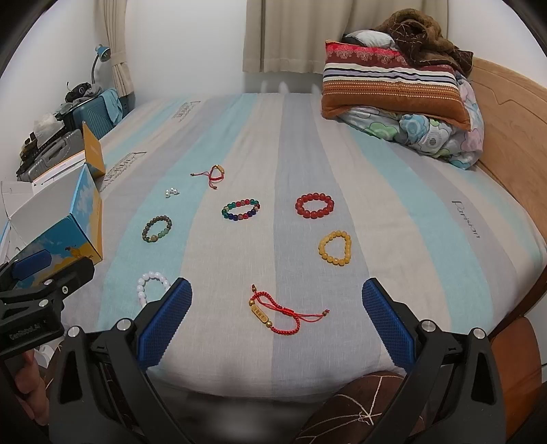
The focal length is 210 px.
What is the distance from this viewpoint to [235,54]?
93.3cm

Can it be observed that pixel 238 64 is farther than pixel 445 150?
Yes

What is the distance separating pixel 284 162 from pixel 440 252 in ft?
1.436

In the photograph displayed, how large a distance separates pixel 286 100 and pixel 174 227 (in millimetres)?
956

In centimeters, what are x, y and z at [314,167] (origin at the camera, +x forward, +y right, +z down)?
(53.0, 9.2, -14.3)

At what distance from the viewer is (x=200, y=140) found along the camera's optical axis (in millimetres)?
664

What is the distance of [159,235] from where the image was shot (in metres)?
0.338

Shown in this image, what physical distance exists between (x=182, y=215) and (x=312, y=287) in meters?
0.274

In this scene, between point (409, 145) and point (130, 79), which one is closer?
point (409, 145)

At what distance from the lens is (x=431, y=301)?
0.849 ft

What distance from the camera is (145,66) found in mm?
888

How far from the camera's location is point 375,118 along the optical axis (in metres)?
0.746

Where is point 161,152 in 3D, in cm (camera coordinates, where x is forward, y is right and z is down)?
(60.4, -39.4, -23.6)

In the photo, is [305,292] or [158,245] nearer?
[305,292]

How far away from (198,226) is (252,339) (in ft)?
0.723

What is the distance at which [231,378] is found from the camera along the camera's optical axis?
201 mm

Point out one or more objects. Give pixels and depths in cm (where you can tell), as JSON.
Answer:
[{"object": "multicolour bracelet", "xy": [241, 210]}, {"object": "gold tag", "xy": [259, 314], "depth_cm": 25.5}, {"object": "striped pillow", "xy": [393, 87], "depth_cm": 61.0}, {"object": "red bead bracelet", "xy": [315, 205]}, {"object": "yellow bracelet", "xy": [336, 248]}]

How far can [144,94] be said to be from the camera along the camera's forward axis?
3.387ft
